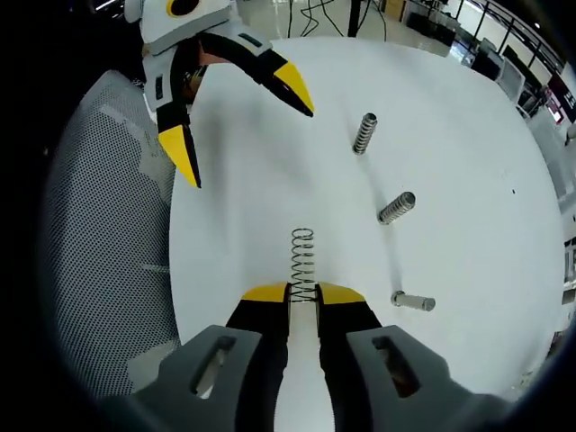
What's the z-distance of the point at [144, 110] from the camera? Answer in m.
0.171
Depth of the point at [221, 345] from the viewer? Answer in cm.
5.2
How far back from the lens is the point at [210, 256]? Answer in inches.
7.1
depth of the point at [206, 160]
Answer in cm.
22.7
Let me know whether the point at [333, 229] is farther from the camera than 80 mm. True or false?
true
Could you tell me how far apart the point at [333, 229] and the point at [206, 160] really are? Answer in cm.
18.0
